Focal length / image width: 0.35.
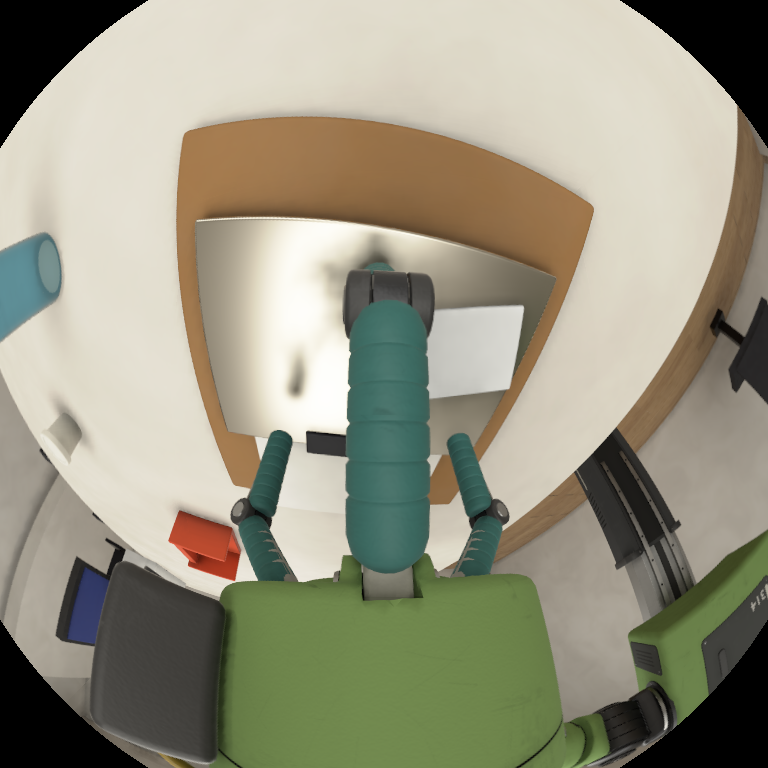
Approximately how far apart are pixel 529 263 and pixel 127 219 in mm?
234

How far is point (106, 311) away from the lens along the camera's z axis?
4.70 inches

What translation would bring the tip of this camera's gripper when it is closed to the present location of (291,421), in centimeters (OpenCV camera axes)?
(-5.3, 1.6, 3.3)

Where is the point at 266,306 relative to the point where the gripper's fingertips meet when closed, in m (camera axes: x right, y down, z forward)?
(-0.050, -0.044, -0.013)

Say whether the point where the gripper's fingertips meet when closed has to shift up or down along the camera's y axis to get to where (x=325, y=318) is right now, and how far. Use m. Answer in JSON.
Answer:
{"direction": "up", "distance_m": 0.038}

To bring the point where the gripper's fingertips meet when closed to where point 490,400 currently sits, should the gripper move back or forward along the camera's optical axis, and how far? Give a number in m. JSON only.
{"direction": "forward", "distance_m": 0.030}

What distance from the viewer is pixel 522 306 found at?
12.0 centimetres

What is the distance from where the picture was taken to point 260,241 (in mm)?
98

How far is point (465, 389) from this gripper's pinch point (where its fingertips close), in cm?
5.6

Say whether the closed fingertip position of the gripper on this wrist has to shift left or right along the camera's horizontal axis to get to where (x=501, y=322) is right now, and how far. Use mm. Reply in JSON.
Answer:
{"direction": "right", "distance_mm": 64}

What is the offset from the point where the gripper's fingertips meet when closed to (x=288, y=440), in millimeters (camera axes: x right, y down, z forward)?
(-46, 23, 7)

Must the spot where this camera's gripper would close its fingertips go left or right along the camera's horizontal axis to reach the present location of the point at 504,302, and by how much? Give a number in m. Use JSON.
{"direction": "right", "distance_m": 0.065}

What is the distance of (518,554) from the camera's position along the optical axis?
275.0 cm

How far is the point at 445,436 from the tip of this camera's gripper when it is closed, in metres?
0.073

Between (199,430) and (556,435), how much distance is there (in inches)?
12.55

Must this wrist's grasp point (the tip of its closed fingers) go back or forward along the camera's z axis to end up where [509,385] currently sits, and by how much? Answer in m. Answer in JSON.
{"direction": "forward", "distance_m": 0.019}

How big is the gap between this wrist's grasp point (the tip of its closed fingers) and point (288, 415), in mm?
62

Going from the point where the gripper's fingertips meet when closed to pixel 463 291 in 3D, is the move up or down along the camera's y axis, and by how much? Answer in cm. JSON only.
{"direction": "up", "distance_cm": 5.0}

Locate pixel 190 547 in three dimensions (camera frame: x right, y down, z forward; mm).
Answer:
(-265, 224, 257)

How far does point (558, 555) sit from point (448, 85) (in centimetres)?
352.6
